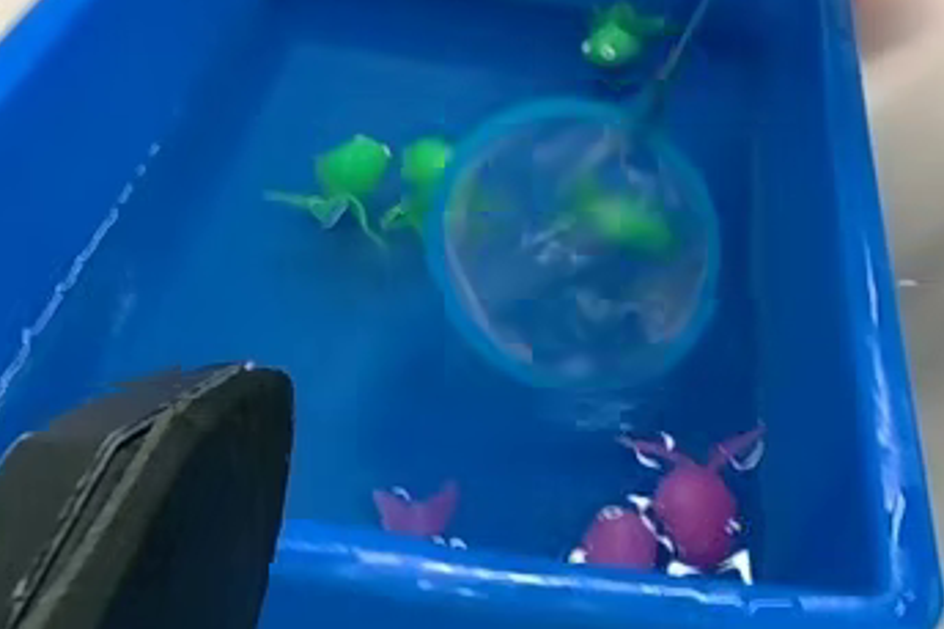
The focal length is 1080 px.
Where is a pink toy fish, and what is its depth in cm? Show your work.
Pixel: (410, 509)
Edges: (378, 517), (455, 507)
Span in the image = sqrt((455 - 378)^2 + (517 - 507)^2) = 78 px
Actual span: about 1.7 cm
Distance = focal length * actual span / span in the image = 1080 * 1.7 / 78 = 23.5 cm
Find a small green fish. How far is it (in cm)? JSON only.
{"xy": [616, 39], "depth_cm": 35.9}
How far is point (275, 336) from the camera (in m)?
0.265
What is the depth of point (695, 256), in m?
0.277
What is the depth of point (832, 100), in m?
0.239
